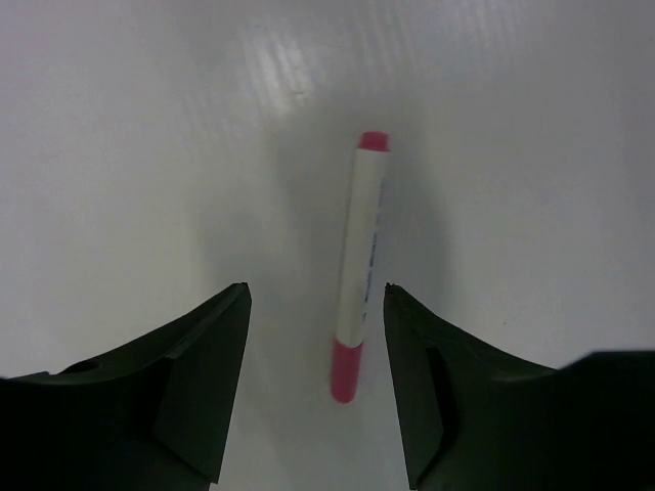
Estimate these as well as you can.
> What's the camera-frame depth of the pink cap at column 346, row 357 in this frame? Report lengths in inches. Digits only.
7.4
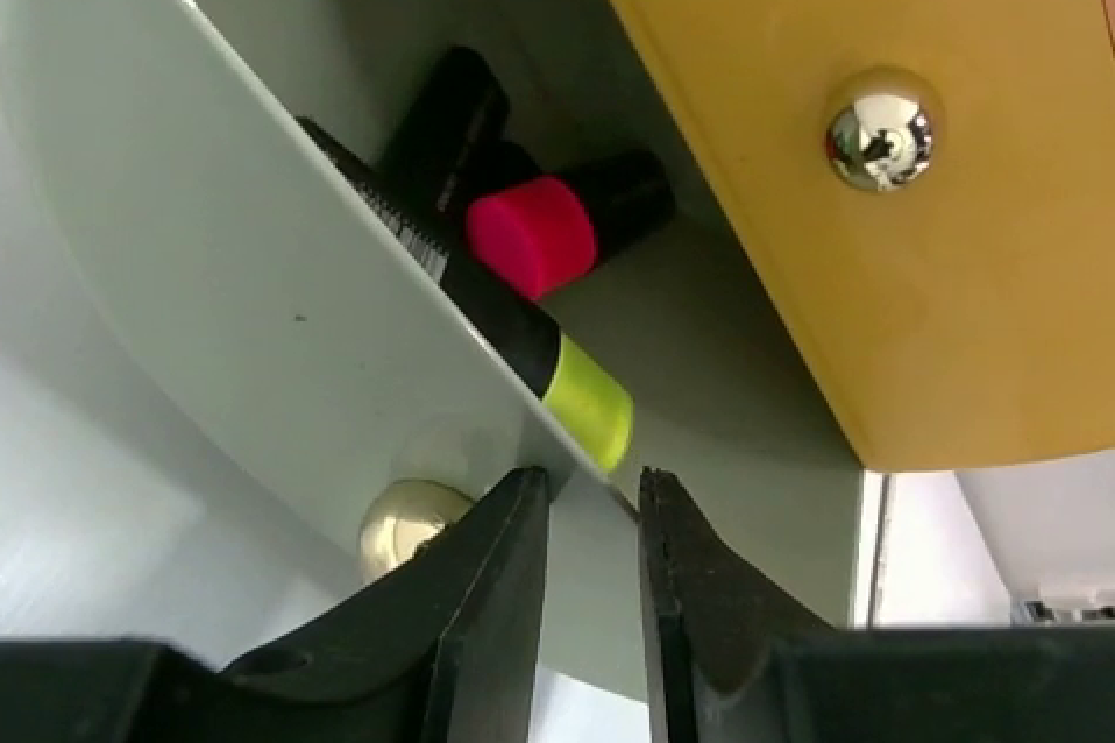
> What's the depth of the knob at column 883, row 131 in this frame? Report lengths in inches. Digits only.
6.4
